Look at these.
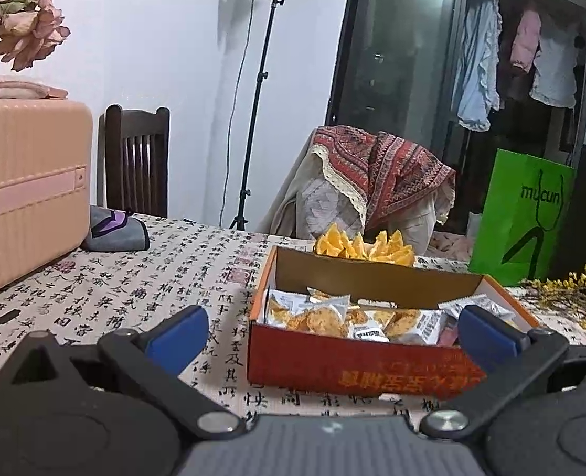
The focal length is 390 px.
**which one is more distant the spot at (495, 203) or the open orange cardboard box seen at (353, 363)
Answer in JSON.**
{"result": "spot at (495, 203)"}

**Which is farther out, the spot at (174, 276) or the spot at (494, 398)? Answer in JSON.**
{"result": "spot at (174, 276)"}

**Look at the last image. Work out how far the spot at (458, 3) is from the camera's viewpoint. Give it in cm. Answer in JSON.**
{"result_cm": 182.7}

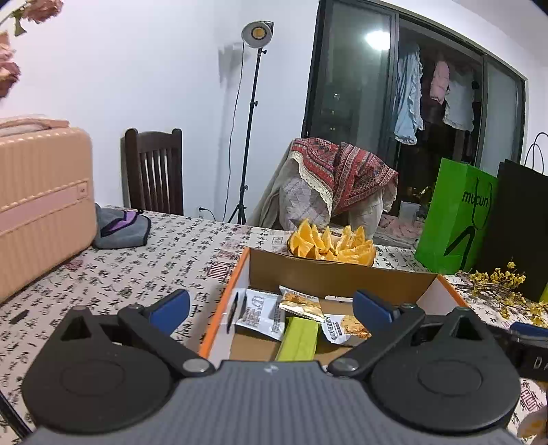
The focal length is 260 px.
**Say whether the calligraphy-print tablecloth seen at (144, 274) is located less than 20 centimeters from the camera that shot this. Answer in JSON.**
{"result": false}

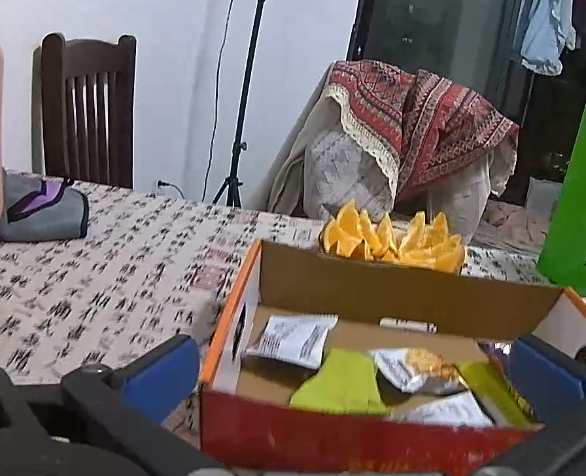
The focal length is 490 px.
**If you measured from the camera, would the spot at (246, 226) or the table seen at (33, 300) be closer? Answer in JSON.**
{"result": "table seen at (33, 300)"}

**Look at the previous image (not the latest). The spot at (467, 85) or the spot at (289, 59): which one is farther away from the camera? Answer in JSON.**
{"result": "spot at (467, 85)"}

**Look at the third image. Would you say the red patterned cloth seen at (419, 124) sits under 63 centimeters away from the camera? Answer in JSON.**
{"result": false}

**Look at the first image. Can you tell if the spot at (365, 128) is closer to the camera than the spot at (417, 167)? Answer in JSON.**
{"result": false}

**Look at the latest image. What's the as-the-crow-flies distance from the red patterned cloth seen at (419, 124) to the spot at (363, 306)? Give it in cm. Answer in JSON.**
{"result_cm": 77.9}

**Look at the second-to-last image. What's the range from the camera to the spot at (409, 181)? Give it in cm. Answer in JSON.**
{"result_cm": 278.2}

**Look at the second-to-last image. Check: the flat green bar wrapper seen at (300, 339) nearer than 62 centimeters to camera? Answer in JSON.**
{"result": true}

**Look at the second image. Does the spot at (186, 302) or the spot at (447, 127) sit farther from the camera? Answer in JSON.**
{"result": "spot at (447, 127)"}

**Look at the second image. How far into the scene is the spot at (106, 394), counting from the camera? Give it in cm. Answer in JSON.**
{"result_cm": 4.0}

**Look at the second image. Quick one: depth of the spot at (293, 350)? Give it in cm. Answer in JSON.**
{"result_cm": 25.8}

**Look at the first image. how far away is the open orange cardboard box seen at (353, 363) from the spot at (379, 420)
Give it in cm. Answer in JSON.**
{"result_cm": 29.6}

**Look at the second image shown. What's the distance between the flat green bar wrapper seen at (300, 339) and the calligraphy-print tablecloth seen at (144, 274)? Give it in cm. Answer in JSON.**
{"result_cm": 27.2}

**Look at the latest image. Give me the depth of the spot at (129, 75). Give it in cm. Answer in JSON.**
{"result_cm": 110.3}

